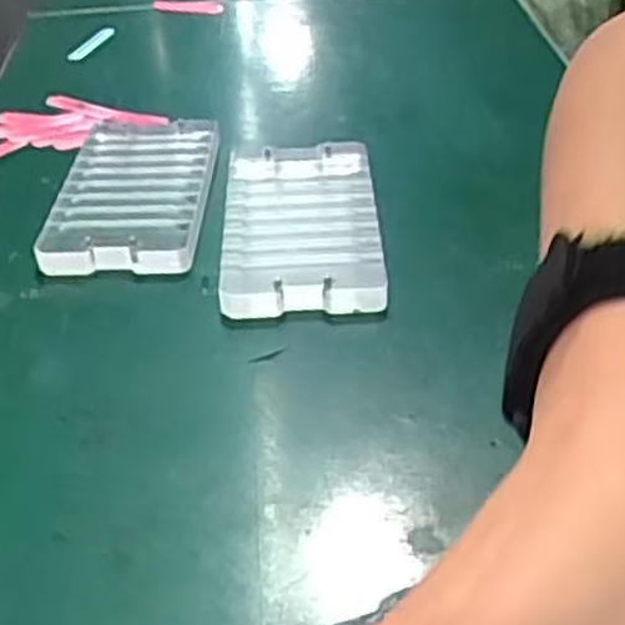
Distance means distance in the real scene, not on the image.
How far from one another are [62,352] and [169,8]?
347 millimetres

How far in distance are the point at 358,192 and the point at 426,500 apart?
0.17 meters

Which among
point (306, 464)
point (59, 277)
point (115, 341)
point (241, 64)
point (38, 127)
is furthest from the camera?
point (241, 64)

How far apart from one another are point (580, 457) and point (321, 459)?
141 millimetres

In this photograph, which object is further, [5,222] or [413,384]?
[5,222]

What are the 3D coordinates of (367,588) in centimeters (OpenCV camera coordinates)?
(1.6, 7.9, 25.6)

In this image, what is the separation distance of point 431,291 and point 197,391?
105 millimetres

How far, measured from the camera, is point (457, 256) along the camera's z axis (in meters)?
0.38

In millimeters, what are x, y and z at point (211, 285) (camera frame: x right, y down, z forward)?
(-43, -12, 379)

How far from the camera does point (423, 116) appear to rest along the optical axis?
467mm

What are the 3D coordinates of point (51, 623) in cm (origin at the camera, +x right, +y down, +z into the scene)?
(-7.5, 8.9, 25.7)

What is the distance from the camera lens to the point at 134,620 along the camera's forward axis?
25.7cm

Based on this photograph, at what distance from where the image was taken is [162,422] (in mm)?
315

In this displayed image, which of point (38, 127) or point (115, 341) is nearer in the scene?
point (115, 341)

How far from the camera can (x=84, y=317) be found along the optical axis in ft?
1.20

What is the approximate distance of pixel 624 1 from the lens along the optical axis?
90.1 cm

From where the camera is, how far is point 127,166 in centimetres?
43.8

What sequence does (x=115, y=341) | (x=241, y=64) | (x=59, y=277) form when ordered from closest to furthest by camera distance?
1. (x=115, y=341)
2. (x=59, y=277)
3. (x=241, y=64)

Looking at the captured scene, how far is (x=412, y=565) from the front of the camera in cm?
26.2

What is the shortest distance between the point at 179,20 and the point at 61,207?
0.775 ft

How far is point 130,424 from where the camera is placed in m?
0.32

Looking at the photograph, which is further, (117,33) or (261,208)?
(117,33)

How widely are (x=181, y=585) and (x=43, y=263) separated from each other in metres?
0.18
